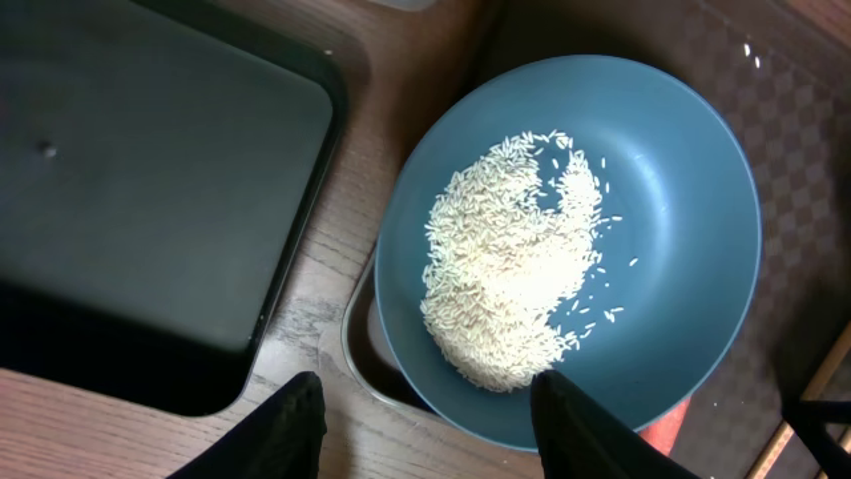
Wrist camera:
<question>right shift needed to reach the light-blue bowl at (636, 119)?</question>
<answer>yep</answer>
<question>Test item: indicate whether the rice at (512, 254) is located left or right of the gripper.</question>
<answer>right</answer>
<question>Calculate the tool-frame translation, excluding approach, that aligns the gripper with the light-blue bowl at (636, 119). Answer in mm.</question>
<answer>110 right, then 30 up</answer>
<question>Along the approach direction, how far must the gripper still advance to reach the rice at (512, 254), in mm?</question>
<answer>149</answer>
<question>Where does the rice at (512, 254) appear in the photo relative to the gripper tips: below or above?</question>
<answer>above</answer>
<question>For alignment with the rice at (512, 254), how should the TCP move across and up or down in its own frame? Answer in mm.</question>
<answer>49 right, then 45 down</answer>
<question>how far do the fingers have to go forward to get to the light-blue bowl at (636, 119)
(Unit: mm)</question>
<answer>161</answer>
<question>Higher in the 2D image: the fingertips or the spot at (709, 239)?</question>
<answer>the spot at (709, 239)</answer>
